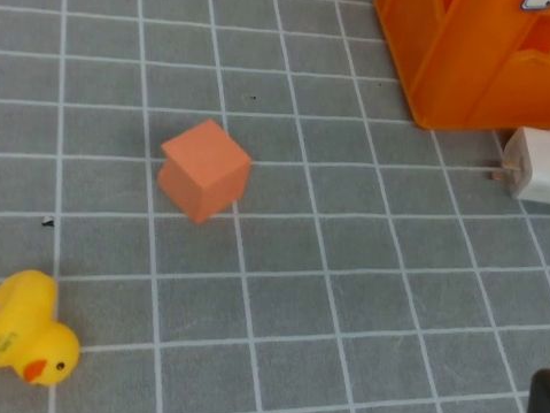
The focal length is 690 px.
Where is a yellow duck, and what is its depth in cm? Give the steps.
Pixel: (16, 333)
Endpoints: (14, 369), (49, 278)
Span in the image = sqrt((49 - 14)**2 + (369 - 278)**2) = 97 px
Real span ~ 4.3 cm
Distance from the camera = focal length * real span / span in the image = 690 * 4.3 / 97 = 30.6 cm
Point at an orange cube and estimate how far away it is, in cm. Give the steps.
Pixel: (203, 176)
Endpoints: (171, 139), (233, 201)
Span in the image = sqrt((233 - 171)**2 + (201 - 139)**2) = 88 px
Real span ~ 5.1 cm
Distance from the camera = focal length * real span / span in the image = 690 * 5.1 / 88 = 40.0 cm
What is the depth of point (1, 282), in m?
0.350
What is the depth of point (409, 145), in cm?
47.4
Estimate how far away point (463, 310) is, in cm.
41.4
